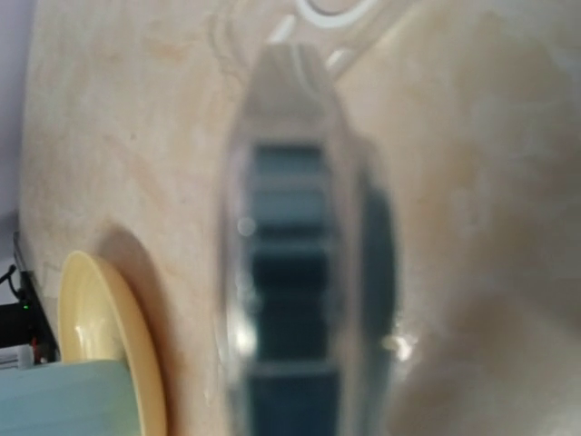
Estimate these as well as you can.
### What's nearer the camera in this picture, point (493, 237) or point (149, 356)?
point (493, 237)

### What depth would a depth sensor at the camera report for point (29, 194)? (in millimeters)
634

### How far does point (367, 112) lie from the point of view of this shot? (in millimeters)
156

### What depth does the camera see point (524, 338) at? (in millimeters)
117

